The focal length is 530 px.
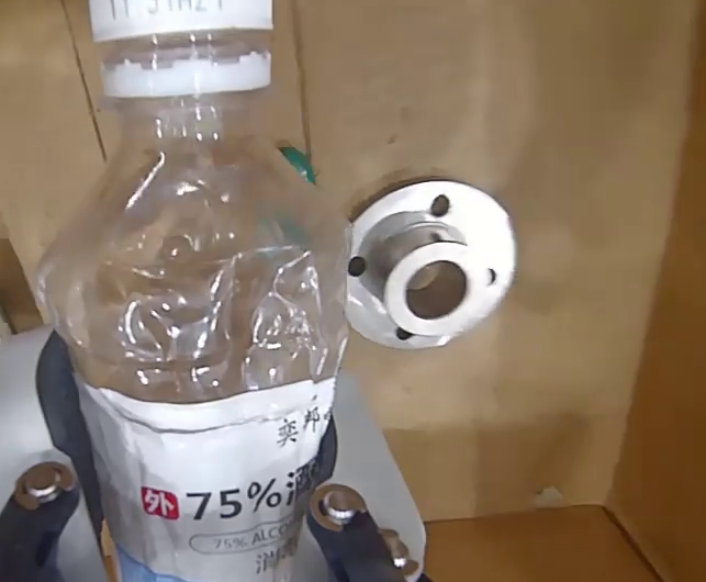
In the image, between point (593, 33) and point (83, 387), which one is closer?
point (83, 387)

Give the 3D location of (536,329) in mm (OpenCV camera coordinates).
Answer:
(63, 15, 207)

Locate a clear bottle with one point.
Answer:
[187,291]

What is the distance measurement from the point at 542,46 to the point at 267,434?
139mm

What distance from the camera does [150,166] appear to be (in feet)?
0.275

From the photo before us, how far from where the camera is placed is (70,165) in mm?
158

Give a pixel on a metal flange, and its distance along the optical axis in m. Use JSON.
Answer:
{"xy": [432, 260], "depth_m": 0.167}

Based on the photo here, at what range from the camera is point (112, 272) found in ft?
0.262

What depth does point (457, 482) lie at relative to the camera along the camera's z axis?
0.749 ft

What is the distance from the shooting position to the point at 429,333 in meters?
0.176

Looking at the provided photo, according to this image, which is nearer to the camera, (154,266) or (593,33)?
(154,266)

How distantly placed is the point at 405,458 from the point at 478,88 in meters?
0.133

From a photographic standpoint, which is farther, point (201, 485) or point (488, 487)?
point (488, 487)

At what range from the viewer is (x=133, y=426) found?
3.35 inches

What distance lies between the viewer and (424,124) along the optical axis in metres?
0.175

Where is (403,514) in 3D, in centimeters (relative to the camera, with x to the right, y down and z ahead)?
(0.9, 3.9, 9.3)

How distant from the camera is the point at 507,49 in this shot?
0.172 m

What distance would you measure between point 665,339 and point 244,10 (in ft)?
0.595
